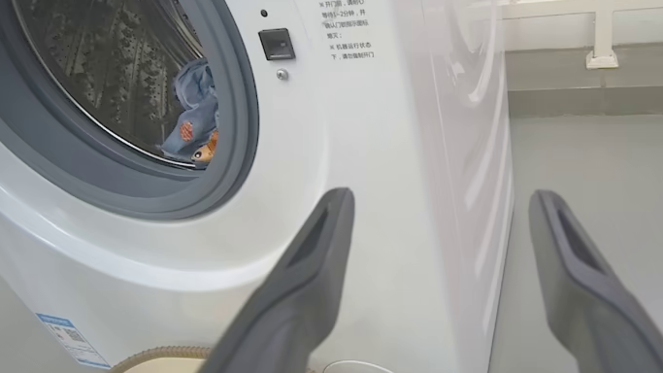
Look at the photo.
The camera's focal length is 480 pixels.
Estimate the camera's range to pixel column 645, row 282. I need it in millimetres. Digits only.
630
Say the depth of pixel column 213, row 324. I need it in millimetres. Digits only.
566
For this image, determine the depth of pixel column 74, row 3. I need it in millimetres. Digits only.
565
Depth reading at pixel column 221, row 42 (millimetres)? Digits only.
363
